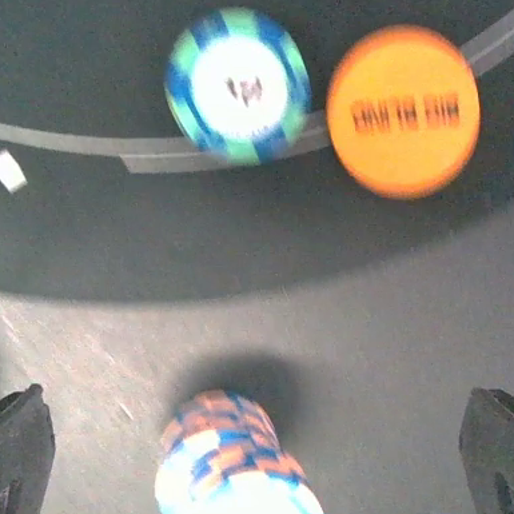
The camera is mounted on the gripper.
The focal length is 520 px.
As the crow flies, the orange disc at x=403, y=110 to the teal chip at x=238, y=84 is 5.3 centimetres.
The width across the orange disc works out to 4.9 centimetres.
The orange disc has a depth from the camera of 16.3 centimetres.
